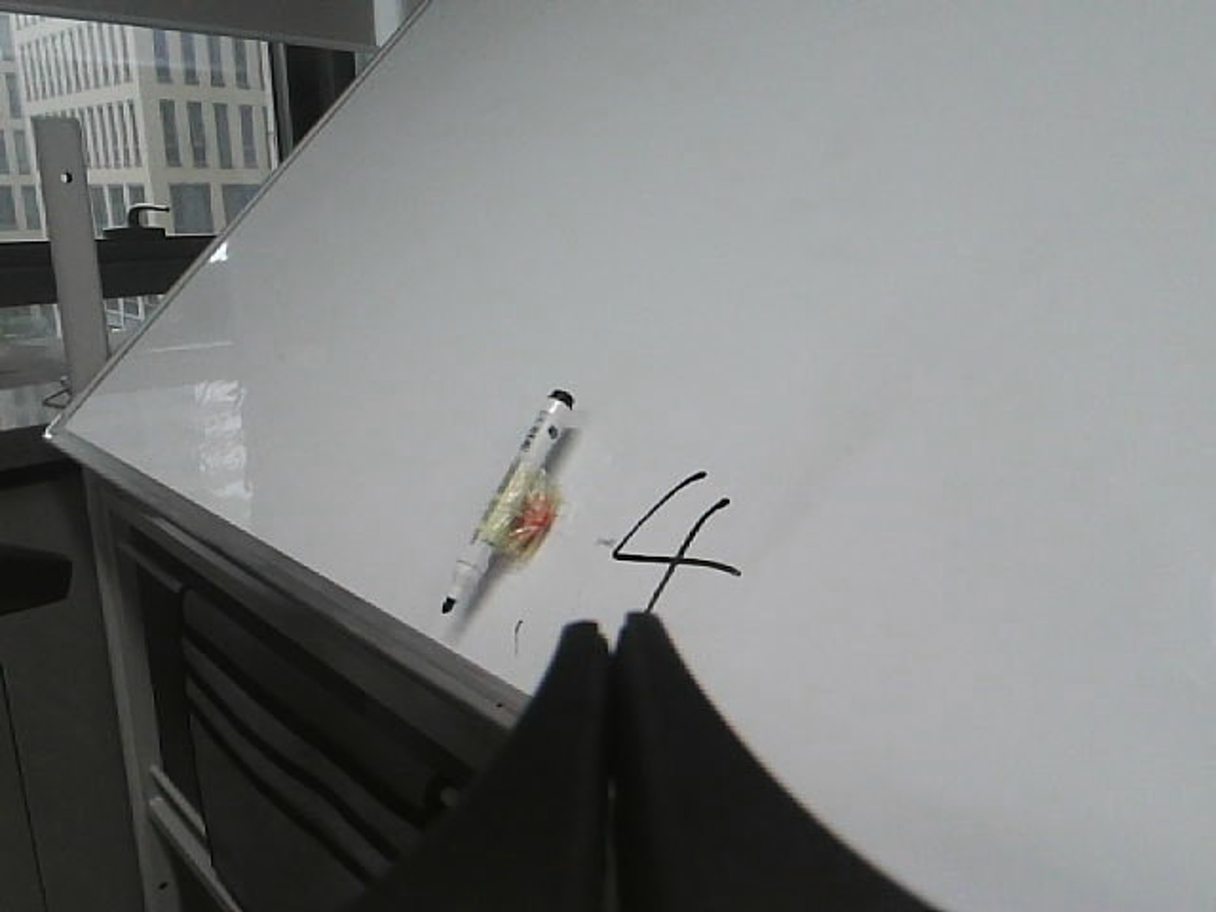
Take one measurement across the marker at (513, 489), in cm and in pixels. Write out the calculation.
True size ~ 12.9 cm
Opposite edges: (446, 612), (567, 392)
Apparent size = sqrt((567 - 446)**2 + (612 - 392)**2) = 251 px
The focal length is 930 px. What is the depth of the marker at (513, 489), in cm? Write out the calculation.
Depth = focal length * true size / apparent size = 930 * 12.9 / 251 = 47.8 cm
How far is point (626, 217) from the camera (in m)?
0.593
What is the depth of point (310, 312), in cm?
74.5
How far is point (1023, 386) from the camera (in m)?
0.378
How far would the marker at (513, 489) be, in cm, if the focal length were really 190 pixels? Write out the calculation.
Depth = focal length * true size / apparent size = 190 * 12.9 / 251 = 9.8 cm
